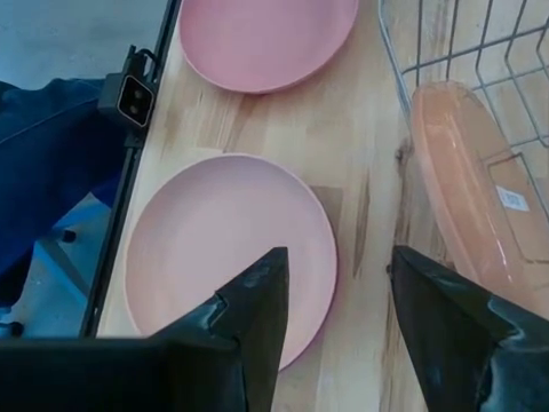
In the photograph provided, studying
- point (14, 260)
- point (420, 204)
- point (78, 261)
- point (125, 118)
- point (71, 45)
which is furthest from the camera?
point (71, 45)

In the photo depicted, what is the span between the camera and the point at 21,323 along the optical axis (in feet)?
4.008

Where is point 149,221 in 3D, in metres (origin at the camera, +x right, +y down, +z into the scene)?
(-0.117, 0.014, 0.361)

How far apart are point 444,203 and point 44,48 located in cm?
198.0

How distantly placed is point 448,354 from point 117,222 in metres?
0.397

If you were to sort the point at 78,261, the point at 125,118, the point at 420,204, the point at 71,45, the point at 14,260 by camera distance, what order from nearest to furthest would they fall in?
the point at 420,204
the point at 125,118
the point at 14,260
the point at 78,261
the point at 71,45

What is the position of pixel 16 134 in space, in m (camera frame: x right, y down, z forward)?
(-0.418, -0.116, 0.636)

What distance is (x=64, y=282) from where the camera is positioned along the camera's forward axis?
1.077 metres

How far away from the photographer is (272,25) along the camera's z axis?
1.361 feet

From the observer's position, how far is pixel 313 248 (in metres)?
0.336

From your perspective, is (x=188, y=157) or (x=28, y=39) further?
(x=28, y=39)

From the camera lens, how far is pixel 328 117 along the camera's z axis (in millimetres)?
372

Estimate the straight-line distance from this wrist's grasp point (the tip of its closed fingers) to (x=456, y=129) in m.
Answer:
0.113

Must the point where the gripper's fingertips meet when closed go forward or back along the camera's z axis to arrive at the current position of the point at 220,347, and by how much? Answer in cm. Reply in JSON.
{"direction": "back", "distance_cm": 5.5}

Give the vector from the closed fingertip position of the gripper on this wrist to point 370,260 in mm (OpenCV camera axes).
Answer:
(66, 30, 221)

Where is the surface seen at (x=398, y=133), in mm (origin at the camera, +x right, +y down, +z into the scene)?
(119, -70, 348)

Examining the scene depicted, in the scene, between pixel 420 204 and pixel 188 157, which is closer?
pixel 420 204

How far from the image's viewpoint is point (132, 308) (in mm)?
339

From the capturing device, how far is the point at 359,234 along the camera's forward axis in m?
0.336

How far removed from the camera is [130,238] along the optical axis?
1.161ft

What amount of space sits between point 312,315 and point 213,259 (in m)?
0.113

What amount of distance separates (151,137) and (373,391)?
0.339 meters

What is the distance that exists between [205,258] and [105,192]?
550mm

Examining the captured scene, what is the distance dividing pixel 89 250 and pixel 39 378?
1.368 metres

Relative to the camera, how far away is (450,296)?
71mm

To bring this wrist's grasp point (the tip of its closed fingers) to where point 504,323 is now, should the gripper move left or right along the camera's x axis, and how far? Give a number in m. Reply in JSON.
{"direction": "right", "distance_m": 0.020}
